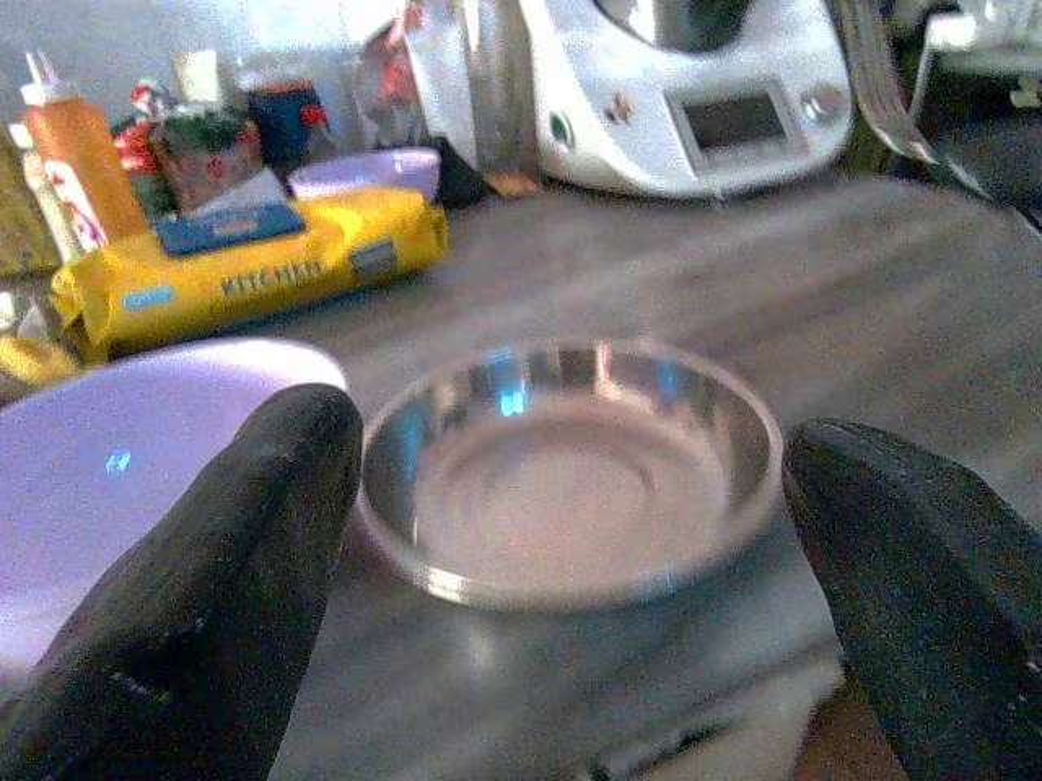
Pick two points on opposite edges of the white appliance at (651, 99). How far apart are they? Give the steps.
Physical span: about 29.0 cm
Endpoints: (534, 99), (850, 99)
Span in pixels = 850 - 534 = 316 px
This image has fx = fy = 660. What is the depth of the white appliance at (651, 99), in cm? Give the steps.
Distance = focal length * physical span / span in pixels = 660 * 29.0 / 316 = 60.6 cm
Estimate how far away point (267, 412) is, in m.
0.086
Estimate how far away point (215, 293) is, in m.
0.397
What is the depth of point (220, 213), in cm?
45.3
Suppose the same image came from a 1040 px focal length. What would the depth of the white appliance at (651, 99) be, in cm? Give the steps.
Distance = focal length * physical span / span in pixels = 1040 * 29.0 / 316 = 95.4 cm
